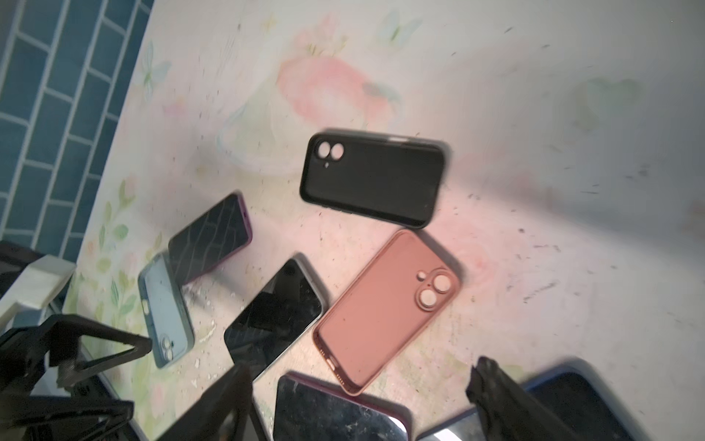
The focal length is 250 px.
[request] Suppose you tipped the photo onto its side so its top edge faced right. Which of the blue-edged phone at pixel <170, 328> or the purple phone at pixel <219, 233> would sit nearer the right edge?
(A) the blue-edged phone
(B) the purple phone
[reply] B
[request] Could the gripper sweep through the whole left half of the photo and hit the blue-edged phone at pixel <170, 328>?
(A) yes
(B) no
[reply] A
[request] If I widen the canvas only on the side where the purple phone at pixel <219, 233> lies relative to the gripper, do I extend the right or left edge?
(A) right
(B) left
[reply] B
